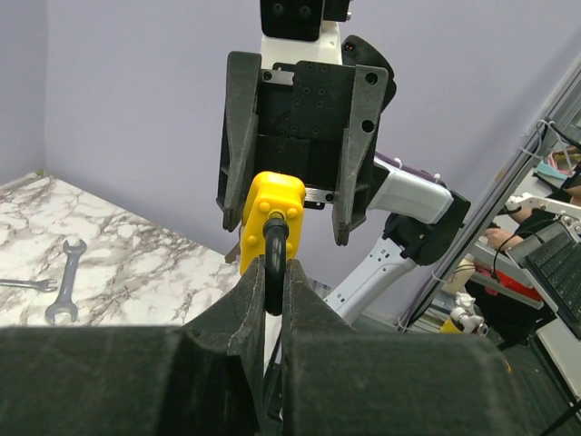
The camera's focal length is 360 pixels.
<question>Order point 242,123 and point 435,312 by distance to the camera: which is closest?</question>
<answer>point 242,123</answer>
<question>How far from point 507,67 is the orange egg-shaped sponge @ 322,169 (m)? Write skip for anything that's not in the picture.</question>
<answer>skip</answer>
<question>Can you see whether point 329,75 or the wrench @ 62,295 is farther from the camera? Write skip for anything that's not in the picture.</question>
<answer>wrench @ 62,295</answer>
